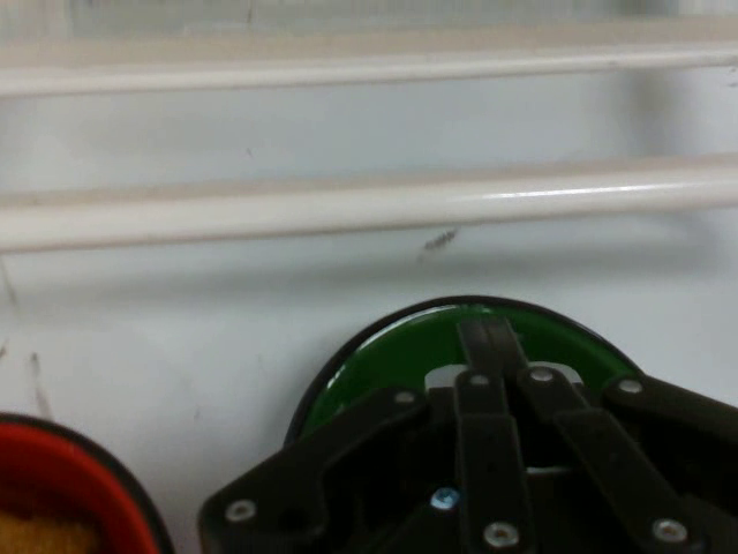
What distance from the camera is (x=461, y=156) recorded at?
13.50 inches

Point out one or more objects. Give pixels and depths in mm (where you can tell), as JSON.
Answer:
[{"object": "red bowl", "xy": [69, 478], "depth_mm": 240}, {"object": "green bowl", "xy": [386, 364]}]

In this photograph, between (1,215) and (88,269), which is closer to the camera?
(1,215)

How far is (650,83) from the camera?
36.4 cm

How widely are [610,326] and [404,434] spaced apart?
8.15 inches

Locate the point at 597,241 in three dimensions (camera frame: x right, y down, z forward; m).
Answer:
(0.107, -0.016, 0.328)

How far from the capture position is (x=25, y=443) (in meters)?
0.23

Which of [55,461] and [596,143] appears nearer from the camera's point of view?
[55,461]

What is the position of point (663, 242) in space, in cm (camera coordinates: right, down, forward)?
(13.8, -1.6, 33.0)

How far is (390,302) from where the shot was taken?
1.028ft

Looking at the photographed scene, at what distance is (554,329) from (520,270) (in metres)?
0.07

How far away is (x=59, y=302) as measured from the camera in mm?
308

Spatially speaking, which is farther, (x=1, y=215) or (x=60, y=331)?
(x=60, y=331)

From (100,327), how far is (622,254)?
23.7 centimetres

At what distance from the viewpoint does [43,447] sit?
0.769 feet

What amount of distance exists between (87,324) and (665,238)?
0.27 meters

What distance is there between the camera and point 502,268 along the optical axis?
0.32 metres

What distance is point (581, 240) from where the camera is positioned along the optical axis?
32.8 cm
